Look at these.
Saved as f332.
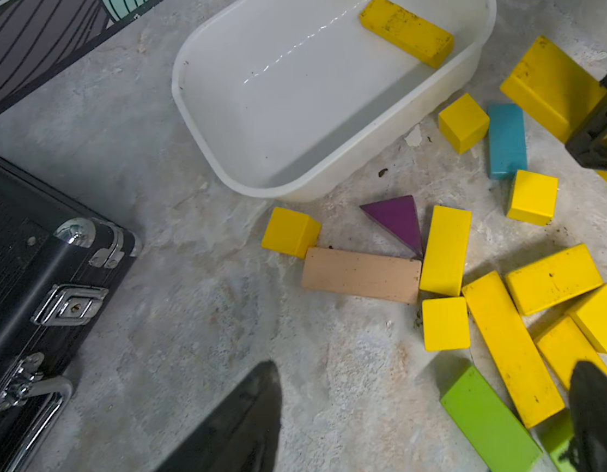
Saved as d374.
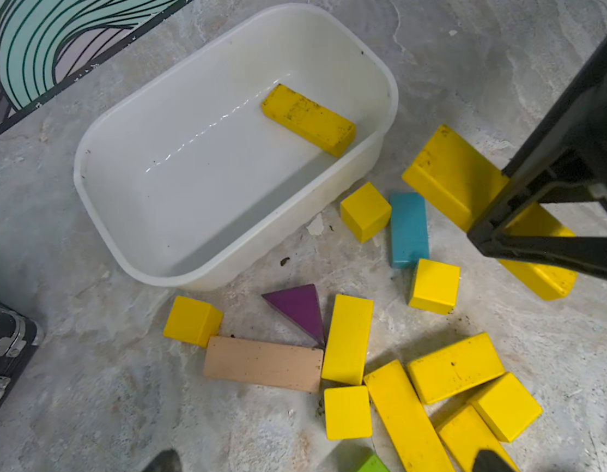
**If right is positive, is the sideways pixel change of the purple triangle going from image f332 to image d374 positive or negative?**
Negative.

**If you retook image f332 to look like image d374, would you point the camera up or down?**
Up.

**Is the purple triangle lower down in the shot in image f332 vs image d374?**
No.

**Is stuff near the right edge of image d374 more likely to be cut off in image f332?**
Yes.

